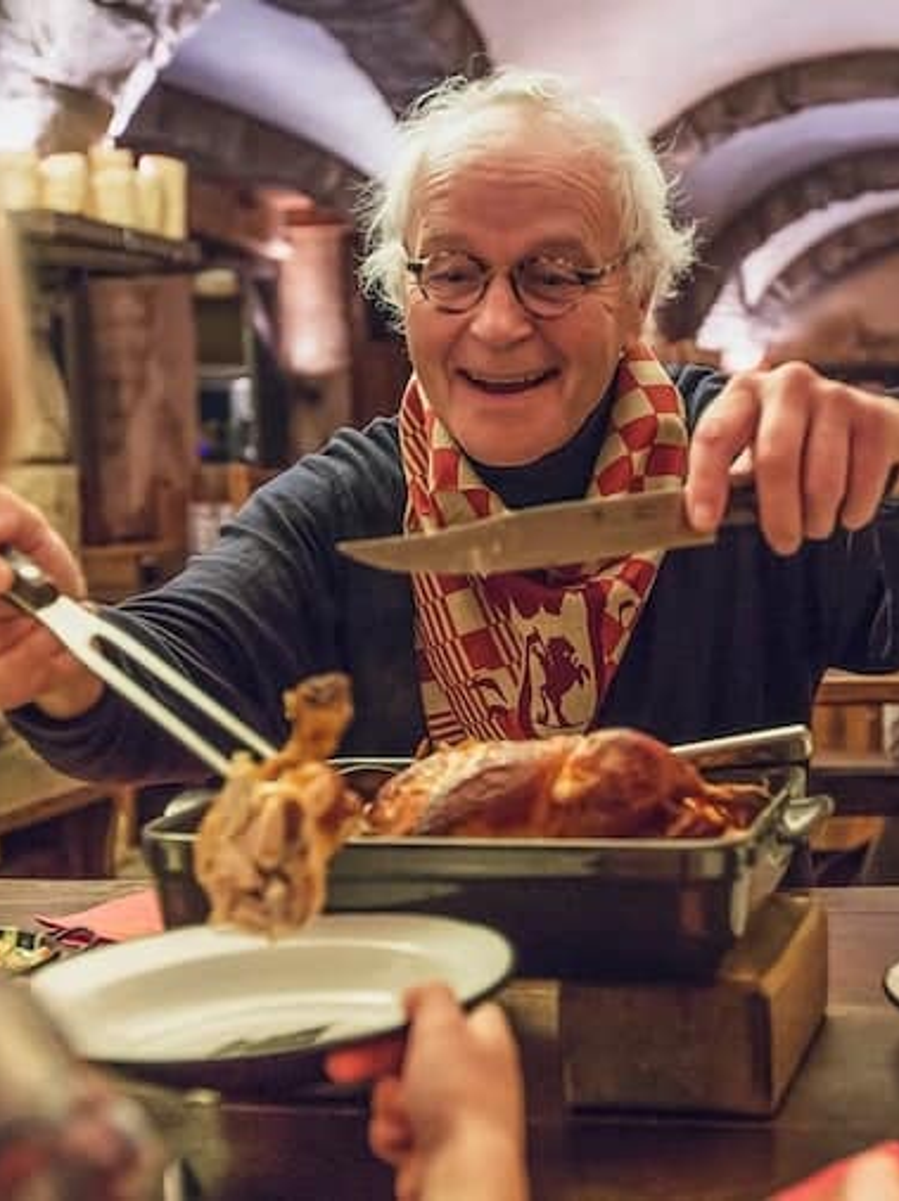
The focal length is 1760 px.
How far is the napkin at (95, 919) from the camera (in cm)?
163.0
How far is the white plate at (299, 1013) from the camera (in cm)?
112.8
